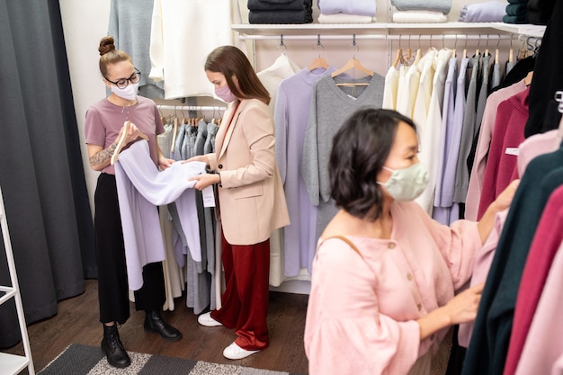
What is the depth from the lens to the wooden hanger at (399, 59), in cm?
278.7
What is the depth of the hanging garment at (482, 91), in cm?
249.6
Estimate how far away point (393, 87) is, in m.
2.633
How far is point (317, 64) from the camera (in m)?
2.889
